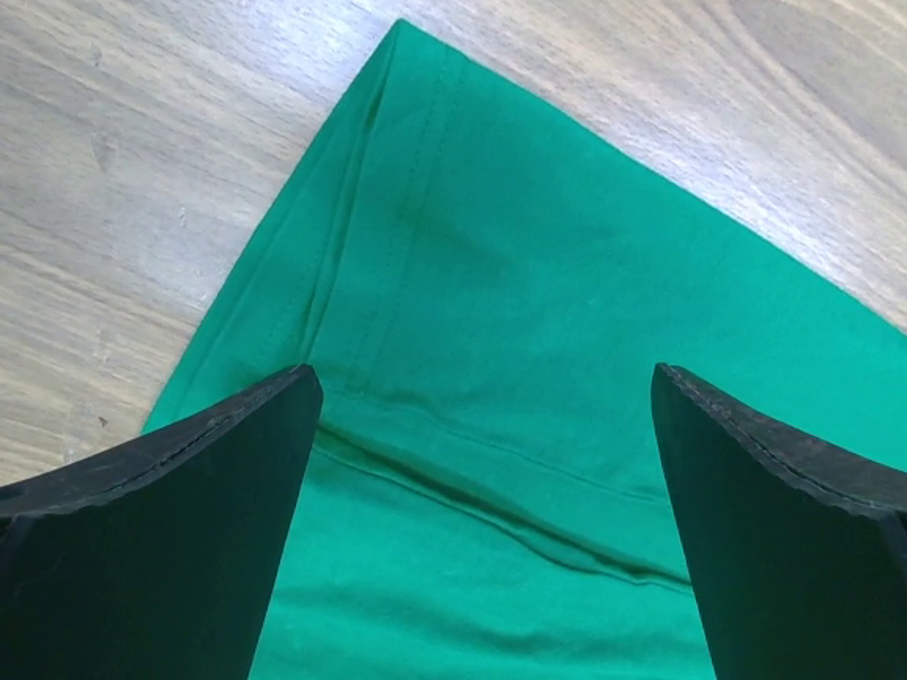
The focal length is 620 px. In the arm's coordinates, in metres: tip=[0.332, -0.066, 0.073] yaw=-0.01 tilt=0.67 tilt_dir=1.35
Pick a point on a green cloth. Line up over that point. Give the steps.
Green cloth: at (484, 279)
Spot straight below the gripper: (461, 318)
Gap right in the picture ≈ 0.008 m
Gap up in the picture ≈ 0.013 m
Picture right, in the arm's axes = (cos(yaw), sin(yaw)) = (cos(-0.01), sin(-0.01)) = (1.000, -0.010)
Picture up, in the arm's axes = (-sin(yaw), cos(yaw)) = (0.010, 1.000)
Move = gap right · picture right + gap up · picture up = 0.008 · (1.000, -0.010) + 0.013 · (0.010, 1.000) = (0.008, 0.013) m
Goal = tip + move = (0.332, -0.066) + (0.008, 0.013) = (0.340, -0.053) m
Length of the move = √(0.008² + 0.013²) = 0.015 m
Lined up to begin with (within 0.02 m)? 0.015 < 0.02, so yes
